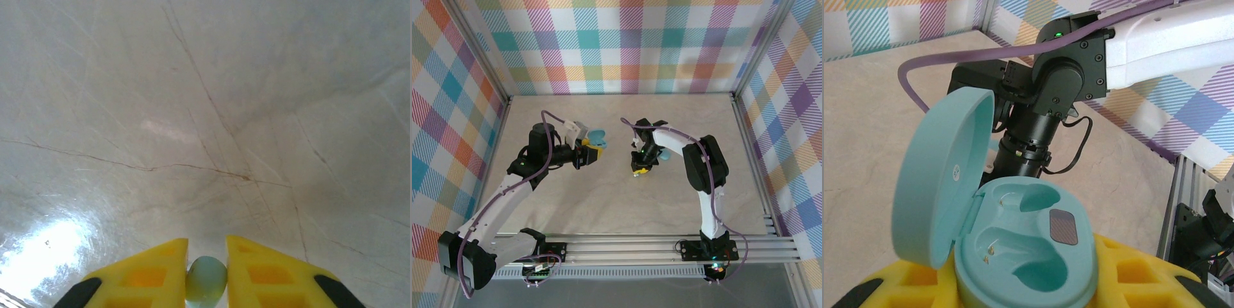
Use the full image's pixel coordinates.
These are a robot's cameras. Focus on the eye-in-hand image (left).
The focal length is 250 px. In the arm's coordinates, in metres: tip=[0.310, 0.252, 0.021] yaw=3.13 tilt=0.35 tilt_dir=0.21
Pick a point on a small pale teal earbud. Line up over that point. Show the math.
Small pale teal earbud: pixel (206, 279)
Going straight down, the gripper lands at: (206, 250)
Error right in the image ≈ 0.004 m
Error up in the image ≈ -0.001 m
Image right, in the arm's axes = (cos(yaw), sin(yaw)) = (cos(3.13), sin(3.13)) = (-1.000, 0.012)
Image up, in the arm's axes = (-sin(yaw), cos(yaw)) = (-0.012, -1.000)
Move = error right × image right + error up × image up = 0.004 × (-1.000, 0.012) + (-0.001) × (-0.012, -1.000) = (-0.004, 0.001) m
Goal = tip + move = (0.310, 0.252) + (-0.004, 0.001) = (0.306, 0.253) m
Length of the move = √((-0.004)² + 0.001²) = 0.004 m
Lined up before the move (within 0.02 m)? 0.004 < 0.02, so yes
